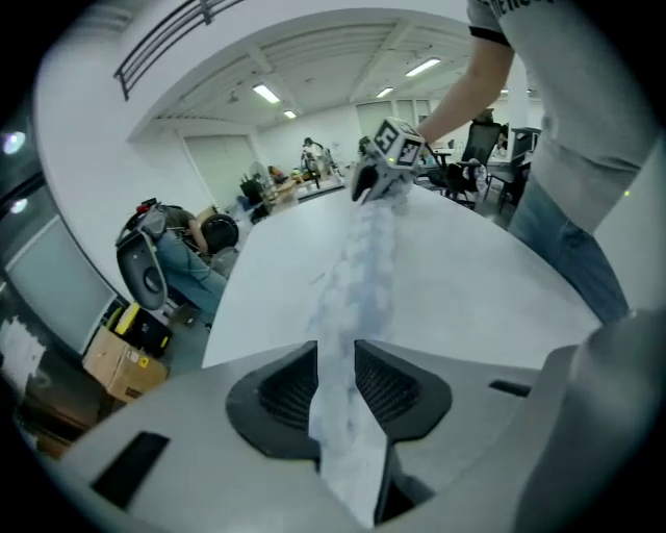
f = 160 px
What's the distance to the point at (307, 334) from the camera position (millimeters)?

approximately 178 mm

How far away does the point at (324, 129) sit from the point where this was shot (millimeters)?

approximately 5019 mm

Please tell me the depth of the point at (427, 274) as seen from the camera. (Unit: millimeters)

approximately 198 mm

